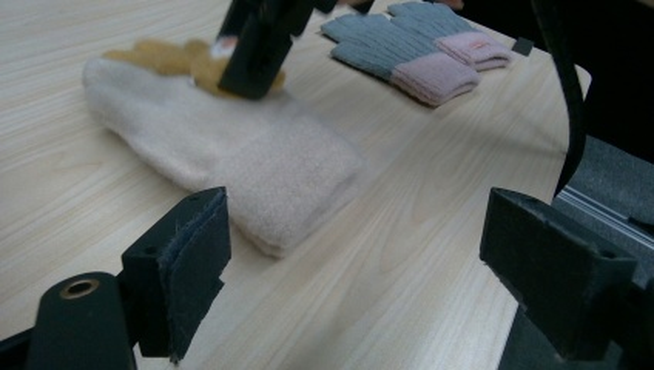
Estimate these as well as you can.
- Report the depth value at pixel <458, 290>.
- The distance from the camera to pixel <458, 290> is 18 cm.
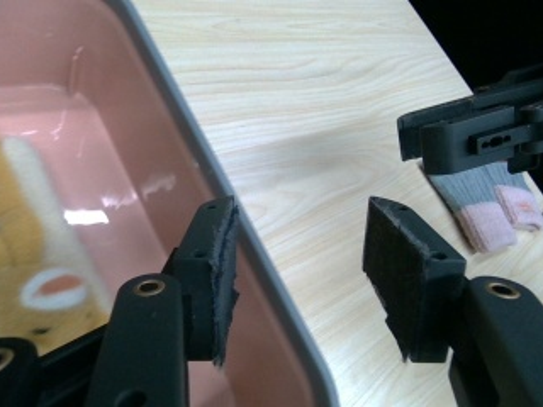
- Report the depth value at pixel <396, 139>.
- The distance from the camera to pixel <396, 139> is 41 cm.
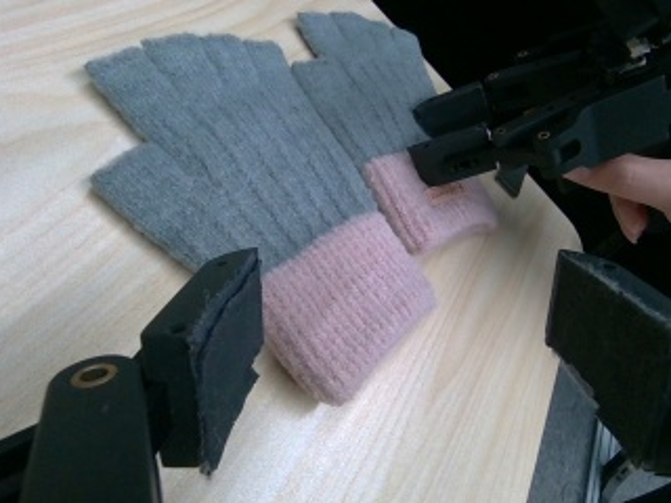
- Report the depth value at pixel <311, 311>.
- The distance from the camera to pixel <311, 311> is 17 cm.
